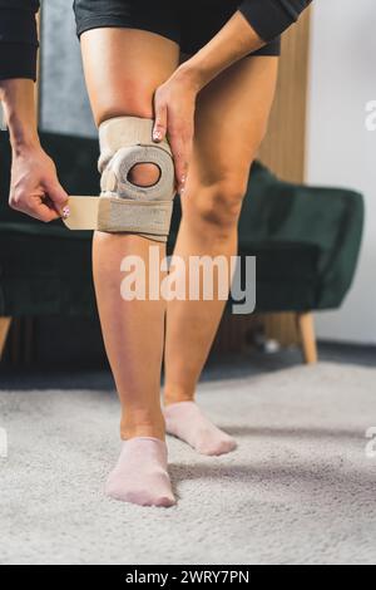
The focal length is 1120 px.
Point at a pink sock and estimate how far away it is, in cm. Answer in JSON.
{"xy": [197, 429], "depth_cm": 186.7}
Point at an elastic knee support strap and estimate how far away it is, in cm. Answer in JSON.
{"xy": [124, 192], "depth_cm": 159.9}
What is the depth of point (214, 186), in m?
1.870
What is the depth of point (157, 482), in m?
1.572
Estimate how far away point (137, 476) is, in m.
1.581
